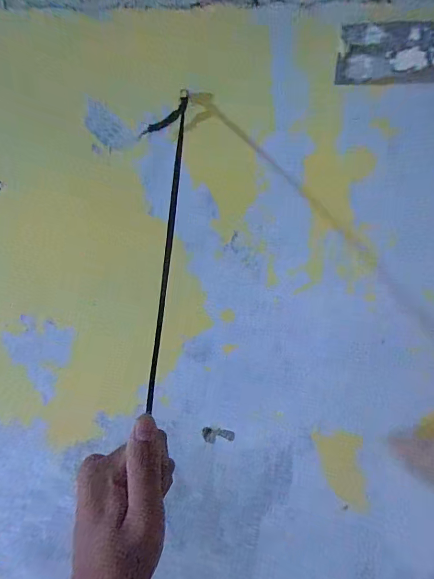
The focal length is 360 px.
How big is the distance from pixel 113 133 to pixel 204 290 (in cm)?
18.8

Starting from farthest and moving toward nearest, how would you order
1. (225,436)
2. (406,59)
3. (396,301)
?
(225,436)
(396,301)
(406,59)

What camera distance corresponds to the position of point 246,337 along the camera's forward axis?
0.43 meters

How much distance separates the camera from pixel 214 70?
0.34 metres

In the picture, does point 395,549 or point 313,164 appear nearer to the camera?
point 313,164

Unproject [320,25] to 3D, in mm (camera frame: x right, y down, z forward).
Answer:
(99, -251, 339)

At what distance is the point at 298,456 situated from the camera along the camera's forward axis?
0.47 metres

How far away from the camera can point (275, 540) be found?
0.51 meters

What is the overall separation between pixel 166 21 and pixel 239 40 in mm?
70

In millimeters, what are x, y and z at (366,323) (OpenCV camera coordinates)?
(175, 40, 416)

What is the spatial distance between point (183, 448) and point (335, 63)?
47.2 centimetres

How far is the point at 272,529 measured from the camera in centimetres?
50.3

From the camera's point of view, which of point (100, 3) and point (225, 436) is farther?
point (225, 436)

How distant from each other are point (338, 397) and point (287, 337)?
10.2 cm

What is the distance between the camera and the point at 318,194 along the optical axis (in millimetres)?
387

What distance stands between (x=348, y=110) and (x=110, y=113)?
23.8 cm

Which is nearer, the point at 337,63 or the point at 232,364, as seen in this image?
the point at 337,63

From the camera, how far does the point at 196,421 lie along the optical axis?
45.8 centimetres

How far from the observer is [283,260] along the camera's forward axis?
1.330 feet

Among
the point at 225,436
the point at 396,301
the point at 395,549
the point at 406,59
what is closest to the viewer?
the point at 406,59

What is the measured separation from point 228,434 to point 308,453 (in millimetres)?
107

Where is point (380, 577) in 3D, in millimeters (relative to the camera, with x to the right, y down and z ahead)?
(242, 428, 529)

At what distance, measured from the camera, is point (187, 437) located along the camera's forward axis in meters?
0.46
